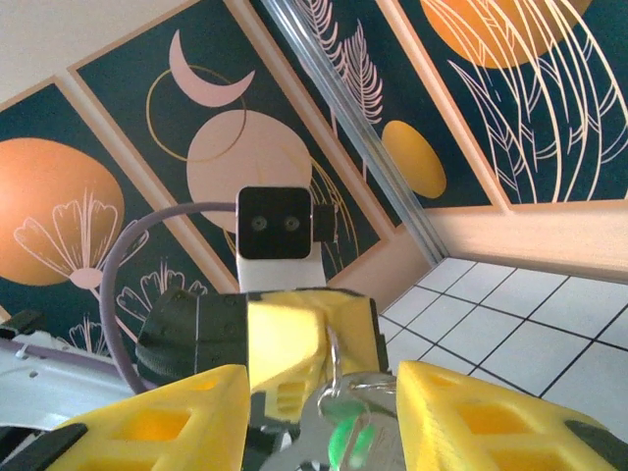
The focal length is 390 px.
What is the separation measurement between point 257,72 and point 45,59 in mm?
376

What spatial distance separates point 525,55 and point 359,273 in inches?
20.85

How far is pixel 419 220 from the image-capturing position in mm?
872

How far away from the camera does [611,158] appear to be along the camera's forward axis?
0.43 meters

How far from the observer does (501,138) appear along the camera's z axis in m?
0.55

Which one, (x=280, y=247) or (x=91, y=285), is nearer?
(x=280, y=247)

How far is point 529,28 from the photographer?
41.9 centimetres

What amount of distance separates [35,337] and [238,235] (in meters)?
0.25

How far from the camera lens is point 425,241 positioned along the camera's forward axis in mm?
886

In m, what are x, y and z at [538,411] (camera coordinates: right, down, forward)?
(0.038, 0.029, 0.065)

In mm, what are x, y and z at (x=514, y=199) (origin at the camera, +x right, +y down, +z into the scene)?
(314, -62, 602)

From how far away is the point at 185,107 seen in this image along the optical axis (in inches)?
29.60

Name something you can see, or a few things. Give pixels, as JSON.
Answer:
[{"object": "thin grey keyring", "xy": [333, 355]}]

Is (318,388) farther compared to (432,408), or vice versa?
(318,388)

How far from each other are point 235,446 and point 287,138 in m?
0.77

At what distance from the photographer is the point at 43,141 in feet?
2.25

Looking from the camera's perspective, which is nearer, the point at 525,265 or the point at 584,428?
the point at 584,428

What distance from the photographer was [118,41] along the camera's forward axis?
71.1 cm
